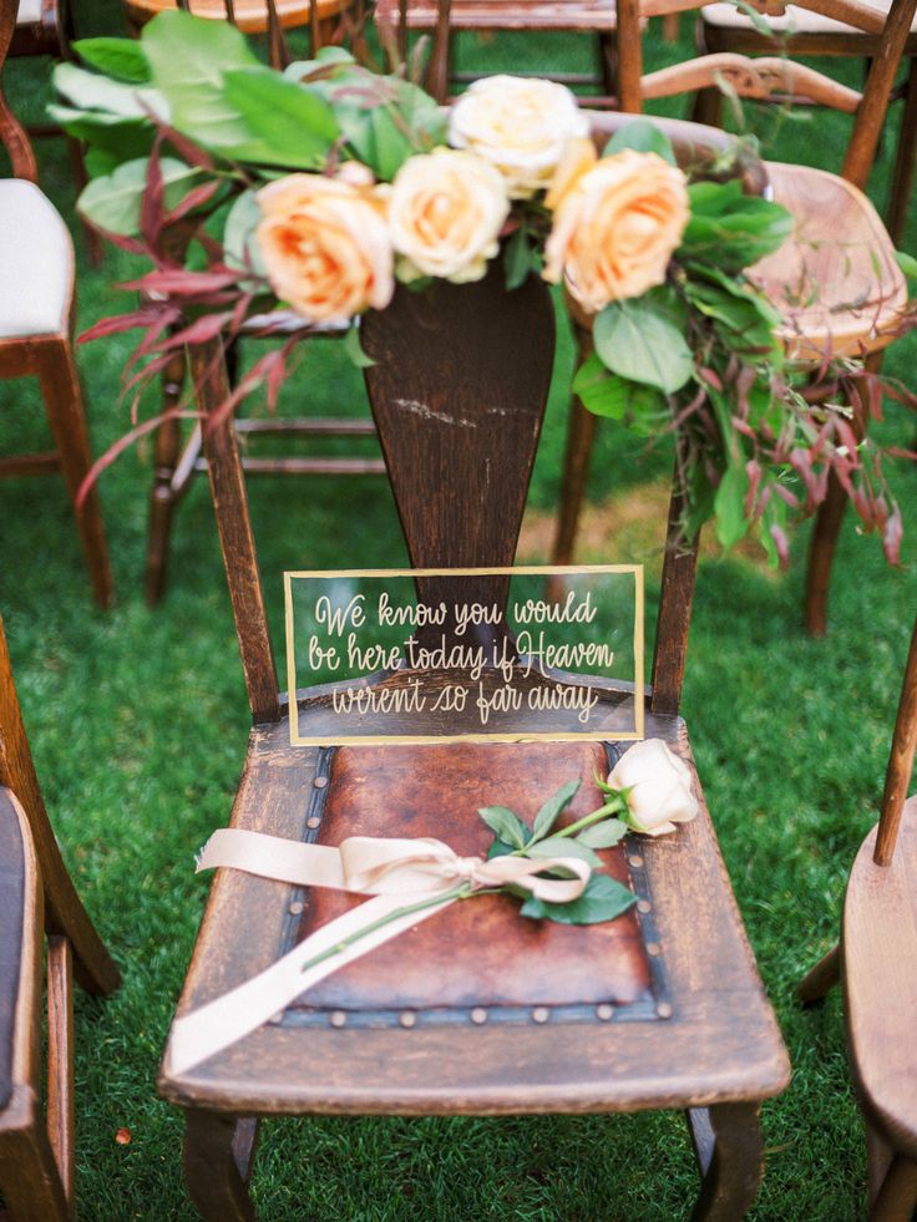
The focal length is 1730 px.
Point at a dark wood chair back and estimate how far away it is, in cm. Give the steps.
Position in the image: (445, 450)
Edge pixels: (236, 614), (754, 176)
Apparent size = √((754 - 236)² + (614 - 176)²) = 678 px
Actual size ≈ 48.5 cm
Distance = focal length · actual size / apparent size = 1730 · 48.5 / 678 = 123.8 cm
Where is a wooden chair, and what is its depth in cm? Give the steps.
Position in the image: (451, 968)
Edge pixels: (406, 295), (503, 1110)
Apparent size = √((503 - 406)² + (1110 - 295)²) = 821 px
Actual size ≈ 56.1 cm
Distance = focal length · actual size / apparent size = 1730 · 56.1 / 821 = 118.2 cm
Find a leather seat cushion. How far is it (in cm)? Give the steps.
Position in the image: (477, 924)
Edge pixels: (348, 748), (617, 1004)
Apparent size = √((617 - 348)² + (1004 - 748)²) = 371 px
Actual size ≈ 25.7 cm
Distance = focal length · actual size / apparent size = 1730 · 25.7 / 371 = 119.8 cm
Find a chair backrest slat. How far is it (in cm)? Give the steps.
Position in the image: (236, 531)
Edge pixels: (206, 348), (266, 721)
Apparent size = √((266 - 206)² + (721 - 348)²) = 378 px
Actual size ≈ 27.8 cm
Distance = focal length · actual size / apparent size = 1730 · 27.8 / 378 = 127.2 cm
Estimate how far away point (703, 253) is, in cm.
107.0
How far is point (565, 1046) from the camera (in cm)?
112.2
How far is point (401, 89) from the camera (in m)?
1.052
